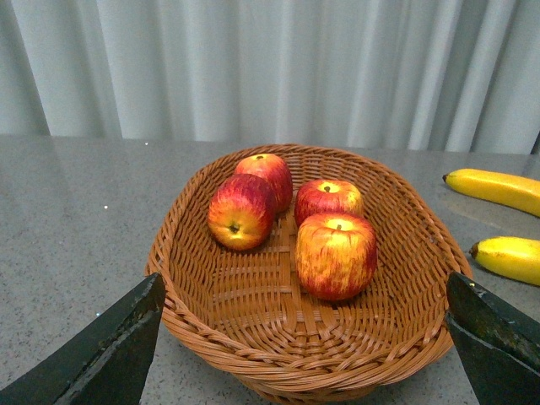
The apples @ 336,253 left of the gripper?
no
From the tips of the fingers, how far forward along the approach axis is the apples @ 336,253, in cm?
12.2 centimeters
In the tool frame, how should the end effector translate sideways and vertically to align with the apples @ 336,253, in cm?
4.1 centimeters to the right and 8.5 centimeters down
